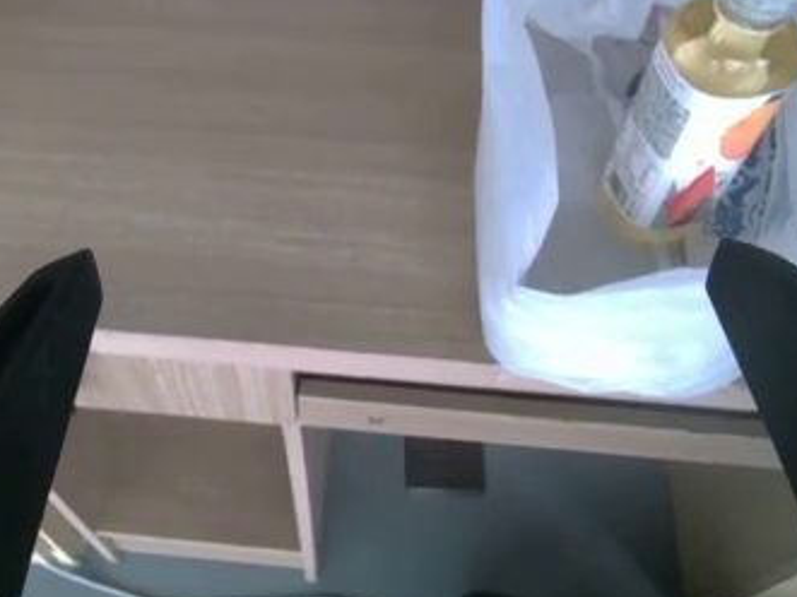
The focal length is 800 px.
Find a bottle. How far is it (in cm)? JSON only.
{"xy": [730, 54], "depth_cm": 37.3}
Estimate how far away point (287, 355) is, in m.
0.438
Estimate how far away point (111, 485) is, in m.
0.982
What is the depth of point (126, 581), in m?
1.041
